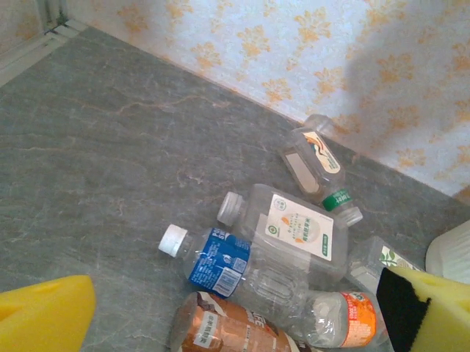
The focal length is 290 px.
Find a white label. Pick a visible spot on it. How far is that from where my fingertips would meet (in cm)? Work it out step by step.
Where the fingertips would meet: at (235, 283), depth ≈ 9.4 cm
White label: at (297, 225), depth ≈ 35.3 cm
Forward = object depth - fingertip depth = 35.3 - 9.4 = 25.9 cm
Right of the fingertips ≈ 8.0 cm
Down from the fingertips ≈ 2.5 cm
Total distance = √(forward² + right² + down²) = √(25.9² + 8.0² + 2.5²) = 27.2 cm
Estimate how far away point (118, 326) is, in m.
0.279
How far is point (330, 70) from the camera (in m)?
0.471
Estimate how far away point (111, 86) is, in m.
0.452
